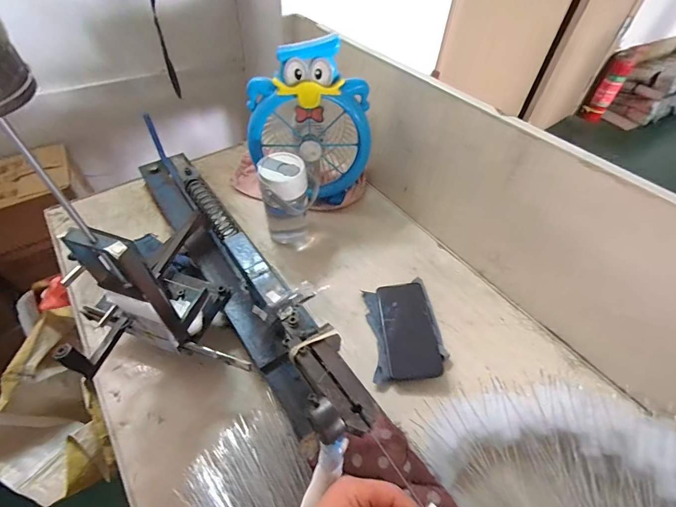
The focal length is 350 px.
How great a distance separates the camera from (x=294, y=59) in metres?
0.544

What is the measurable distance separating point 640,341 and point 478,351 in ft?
0.667

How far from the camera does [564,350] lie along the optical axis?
554 mm

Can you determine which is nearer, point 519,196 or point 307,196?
point 519,196

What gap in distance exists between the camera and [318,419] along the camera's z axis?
12.88 inches

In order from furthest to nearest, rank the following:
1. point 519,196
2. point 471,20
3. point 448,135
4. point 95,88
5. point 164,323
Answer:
point 471,20
point 95,88
point 448,135
point 519,196
point 164,323

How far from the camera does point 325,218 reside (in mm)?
724

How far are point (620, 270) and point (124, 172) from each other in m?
1.349

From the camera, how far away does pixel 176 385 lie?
1.669 feet

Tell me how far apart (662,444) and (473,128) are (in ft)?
1.549

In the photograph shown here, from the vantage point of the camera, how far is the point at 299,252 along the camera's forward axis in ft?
2.212

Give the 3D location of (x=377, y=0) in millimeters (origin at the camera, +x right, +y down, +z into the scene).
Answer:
(125, -793, 1099)

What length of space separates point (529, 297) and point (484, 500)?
31.2 cm

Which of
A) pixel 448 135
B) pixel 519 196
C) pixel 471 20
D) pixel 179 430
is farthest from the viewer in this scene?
pixel 471 20

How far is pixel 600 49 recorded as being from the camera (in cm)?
213.8

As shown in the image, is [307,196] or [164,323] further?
[307,196]

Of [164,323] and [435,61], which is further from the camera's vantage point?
[435,61]

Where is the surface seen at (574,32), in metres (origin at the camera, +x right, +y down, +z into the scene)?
(1.219, -1.140, 1.808)

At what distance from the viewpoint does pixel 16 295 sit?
3.039 ft

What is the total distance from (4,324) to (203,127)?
0.802m

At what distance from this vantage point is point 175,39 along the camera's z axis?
2.950ft

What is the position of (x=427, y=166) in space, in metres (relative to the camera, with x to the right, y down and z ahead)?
(0.166, -0.162, 0.653)

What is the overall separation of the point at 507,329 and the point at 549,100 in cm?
212.5
